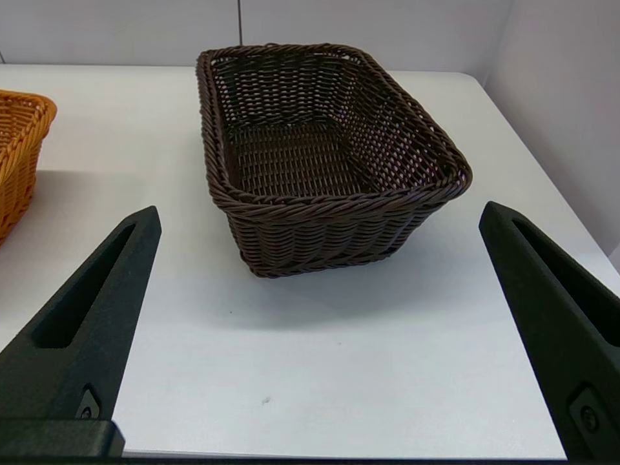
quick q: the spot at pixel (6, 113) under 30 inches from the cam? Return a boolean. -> true
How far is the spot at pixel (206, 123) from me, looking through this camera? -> Somewhere near 15.1 inches.
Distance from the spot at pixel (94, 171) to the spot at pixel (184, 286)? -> Approximately 8.9 inches.
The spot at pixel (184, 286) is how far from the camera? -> 14.3 inches.
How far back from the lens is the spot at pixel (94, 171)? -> Somewhere near 19.0 inches.
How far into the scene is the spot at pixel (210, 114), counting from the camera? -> It's 15.6 inches away.
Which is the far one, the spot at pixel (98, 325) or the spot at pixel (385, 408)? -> The spot at pixel (385, 408) is farther.
